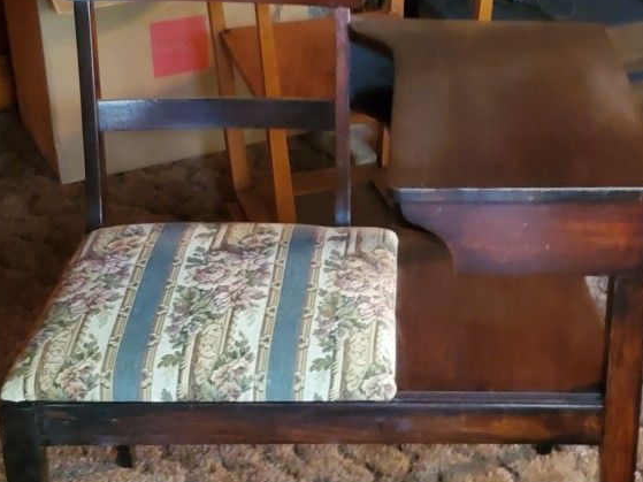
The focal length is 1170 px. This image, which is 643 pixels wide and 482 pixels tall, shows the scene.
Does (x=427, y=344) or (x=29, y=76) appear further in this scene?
(x=29, y=76)

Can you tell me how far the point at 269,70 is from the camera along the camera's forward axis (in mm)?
1902

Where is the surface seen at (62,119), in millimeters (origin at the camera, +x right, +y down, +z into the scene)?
(-522, -247, 2427)

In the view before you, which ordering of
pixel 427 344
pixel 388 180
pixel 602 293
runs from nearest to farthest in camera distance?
pixel 388 180 < pixel 427 344 < pixel 602 293

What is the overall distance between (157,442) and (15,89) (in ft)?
5.64

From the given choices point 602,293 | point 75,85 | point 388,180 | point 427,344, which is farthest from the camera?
point 75,85

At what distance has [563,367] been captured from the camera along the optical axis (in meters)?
1.31

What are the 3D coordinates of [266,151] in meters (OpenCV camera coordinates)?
(-0.12, -0.20, 2.62)

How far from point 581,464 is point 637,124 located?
0.66 m

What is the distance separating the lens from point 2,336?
2030 millimetres

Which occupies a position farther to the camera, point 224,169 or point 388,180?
point 224,169

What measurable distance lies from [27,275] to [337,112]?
0.96m

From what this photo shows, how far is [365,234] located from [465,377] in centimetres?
23

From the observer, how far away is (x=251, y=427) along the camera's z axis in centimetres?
126

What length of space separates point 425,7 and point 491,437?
4.21 ft

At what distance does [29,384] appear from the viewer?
1.24m

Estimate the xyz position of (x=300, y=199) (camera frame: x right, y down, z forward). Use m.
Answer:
(-0.04, -0.08, 2.24)

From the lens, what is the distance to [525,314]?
1409 millimetres

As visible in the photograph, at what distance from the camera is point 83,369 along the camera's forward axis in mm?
1241

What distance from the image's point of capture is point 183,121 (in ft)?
4.85

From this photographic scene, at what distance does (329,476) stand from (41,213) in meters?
0.99

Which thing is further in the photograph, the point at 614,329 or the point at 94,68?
the point at 94,68

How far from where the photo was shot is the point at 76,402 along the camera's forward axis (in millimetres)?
1247
